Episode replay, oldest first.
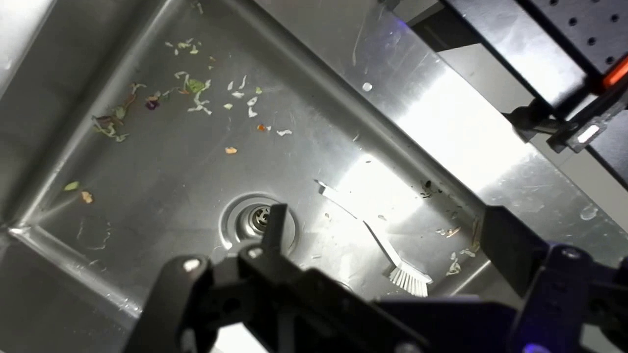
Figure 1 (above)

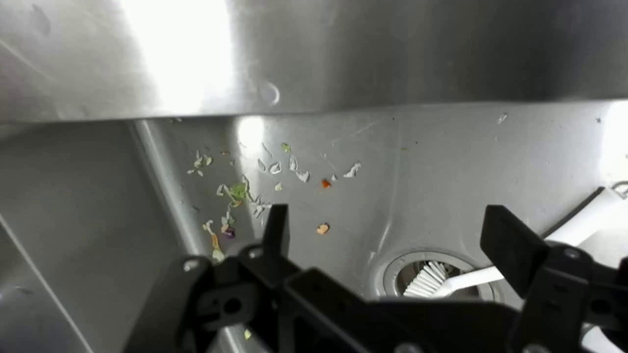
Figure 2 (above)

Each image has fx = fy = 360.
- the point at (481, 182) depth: 30 centimeters
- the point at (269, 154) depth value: 36 centimeters
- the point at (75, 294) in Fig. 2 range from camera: 34 centimeters
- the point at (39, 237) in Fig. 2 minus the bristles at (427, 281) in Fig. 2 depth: -6 centimeters
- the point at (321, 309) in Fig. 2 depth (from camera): 8 centimeters
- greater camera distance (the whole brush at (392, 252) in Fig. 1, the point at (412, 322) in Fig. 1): The whole brush at (392, 252) in Fig. 1
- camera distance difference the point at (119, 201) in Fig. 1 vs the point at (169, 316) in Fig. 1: 48 centimeters
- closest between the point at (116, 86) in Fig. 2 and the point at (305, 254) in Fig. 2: The point at (116, 86) in Fig. 2
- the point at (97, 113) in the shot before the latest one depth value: 51 centimeters
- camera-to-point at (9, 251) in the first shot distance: 56 centimeters
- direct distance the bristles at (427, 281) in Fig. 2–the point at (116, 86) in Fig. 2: 33 centimeters
